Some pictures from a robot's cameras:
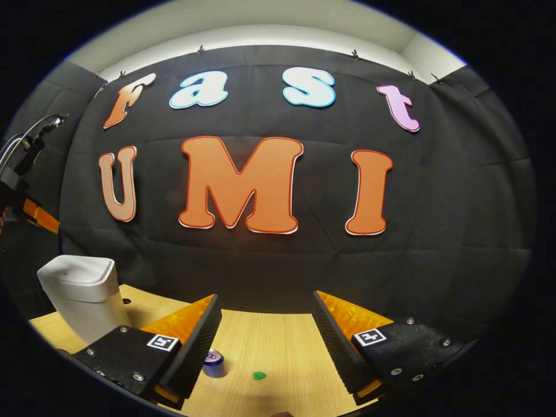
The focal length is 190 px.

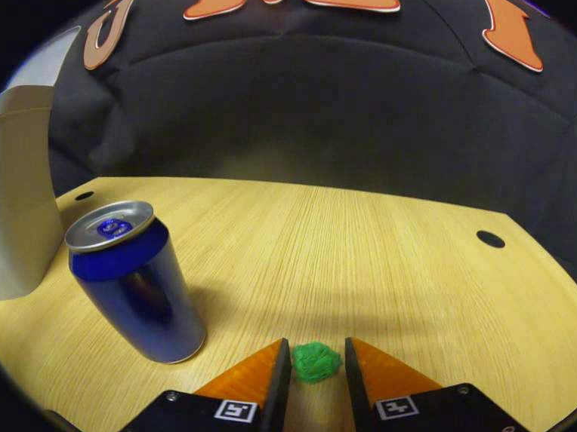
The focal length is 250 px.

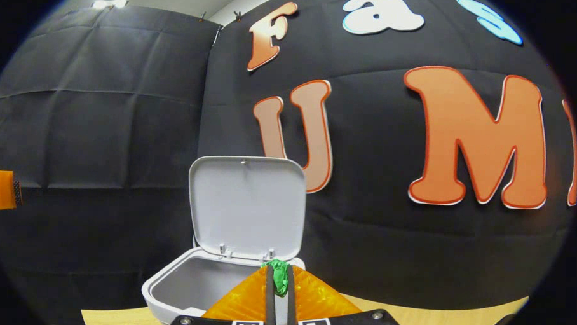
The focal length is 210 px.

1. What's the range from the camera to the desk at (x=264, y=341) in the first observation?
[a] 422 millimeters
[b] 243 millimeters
a
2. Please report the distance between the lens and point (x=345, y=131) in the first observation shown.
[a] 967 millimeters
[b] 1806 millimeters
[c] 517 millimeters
c
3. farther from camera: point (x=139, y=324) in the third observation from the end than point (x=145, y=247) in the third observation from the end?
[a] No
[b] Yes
a
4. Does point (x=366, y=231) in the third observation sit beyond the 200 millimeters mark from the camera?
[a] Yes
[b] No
a
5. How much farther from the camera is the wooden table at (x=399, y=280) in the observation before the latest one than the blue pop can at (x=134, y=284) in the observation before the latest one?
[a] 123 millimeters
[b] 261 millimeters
a
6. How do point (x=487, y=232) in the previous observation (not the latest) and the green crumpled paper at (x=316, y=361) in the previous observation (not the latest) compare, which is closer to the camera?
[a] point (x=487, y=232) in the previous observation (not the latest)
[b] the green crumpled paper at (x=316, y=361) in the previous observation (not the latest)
b
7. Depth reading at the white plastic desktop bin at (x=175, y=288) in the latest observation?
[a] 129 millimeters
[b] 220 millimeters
b
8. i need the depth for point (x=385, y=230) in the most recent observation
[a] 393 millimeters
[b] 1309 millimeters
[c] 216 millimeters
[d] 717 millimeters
a
